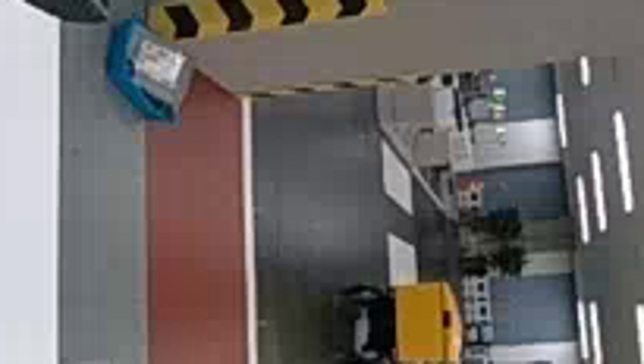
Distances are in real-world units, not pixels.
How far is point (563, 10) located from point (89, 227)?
1652 millimetres

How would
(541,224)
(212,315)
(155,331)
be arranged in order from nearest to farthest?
(155,331)
(212,315)
(541,224)

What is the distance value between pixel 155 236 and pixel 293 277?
1527 millimetres

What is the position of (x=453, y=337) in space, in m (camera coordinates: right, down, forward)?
(0.925, 1.085, 4.689)

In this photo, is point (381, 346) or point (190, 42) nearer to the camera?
point (190, 42)

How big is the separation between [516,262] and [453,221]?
1.578m

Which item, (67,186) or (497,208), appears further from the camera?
(497,208)

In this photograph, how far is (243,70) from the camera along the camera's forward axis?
2.740m

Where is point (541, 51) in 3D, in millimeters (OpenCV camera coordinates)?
(860, -510, 2607)

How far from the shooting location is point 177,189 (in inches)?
101.85

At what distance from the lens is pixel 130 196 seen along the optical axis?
217.0 cm

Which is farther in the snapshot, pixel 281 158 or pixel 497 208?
pixel 497 208

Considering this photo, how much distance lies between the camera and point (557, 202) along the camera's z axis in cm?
1345.6

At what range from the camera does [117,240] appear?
82.05 inches

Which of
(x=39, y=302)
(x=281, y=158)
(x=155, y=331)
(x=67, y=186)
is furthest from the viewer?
(x=281, y=158)

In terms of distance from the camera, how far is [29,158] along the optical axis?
1.539 ft

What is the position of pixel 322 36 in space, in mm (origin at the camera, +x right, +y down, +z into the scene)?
(4, -517, 2430)

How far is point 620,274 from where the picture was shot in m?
9.150

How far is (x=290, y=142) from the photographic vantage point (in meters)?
3.955

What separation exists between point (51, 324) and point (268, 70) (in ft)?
7.749

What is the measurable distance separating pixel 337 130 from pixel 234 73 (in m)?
2.414

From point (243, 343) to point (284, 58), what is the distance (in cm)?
128.2

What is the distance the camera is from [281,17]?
2252 mm
